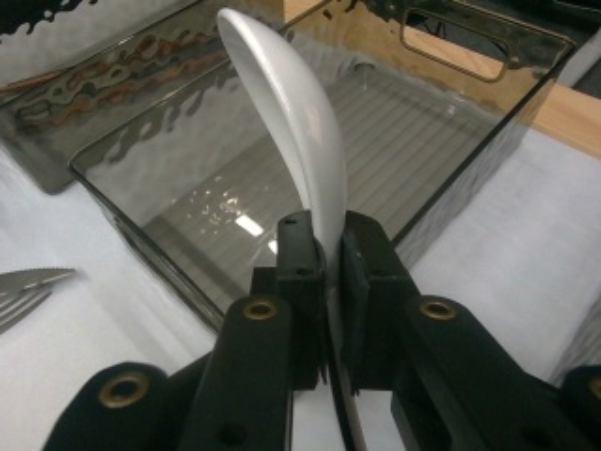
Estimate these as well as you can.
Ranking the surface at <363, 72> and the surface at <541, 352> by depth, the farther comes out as the surface at <363, 72>.
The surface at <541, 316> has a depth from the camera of 23 centimeters.
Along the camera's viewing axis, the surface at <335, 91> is 34 centimeters out.
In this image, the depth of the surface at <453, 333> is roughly 6 centimeters.
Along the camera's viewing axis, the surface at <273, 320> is 7 centimeters out.
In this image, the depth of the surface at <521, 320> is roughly 23 centimeters.
